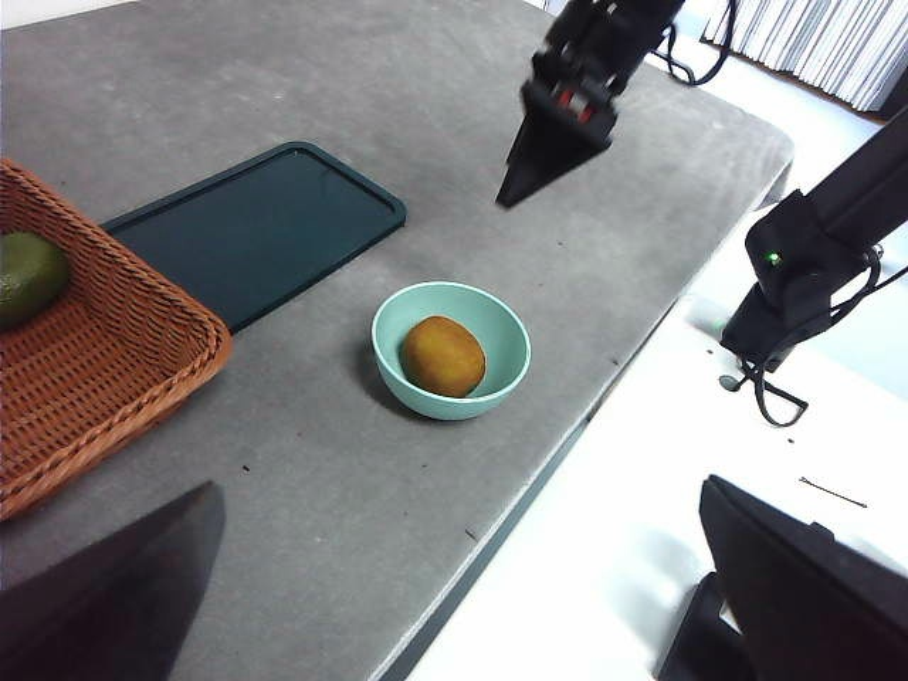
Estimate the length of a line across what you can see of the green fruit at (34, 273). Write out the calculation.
Actual size ≈ 5.7 cm
Edges: (34, 234), (34, 315)
Size in pixels = 315 - 234 = 81 px
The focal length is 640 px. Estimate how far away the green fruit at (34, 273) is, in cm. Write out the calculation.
Distance = focal length · actual size / size in pixels = 640 · 5.7 / 81 = 45.0 cm
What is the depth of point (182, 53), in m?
0.775
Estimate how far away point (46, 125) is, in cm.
63.7
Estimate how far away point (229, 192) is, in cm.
61.9
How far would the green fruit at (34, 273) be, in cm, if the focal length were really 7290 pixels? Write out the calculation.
Distance = focal length · actual size / size in pixels = 7290 · 5.7 / 81 = 513.0 cm
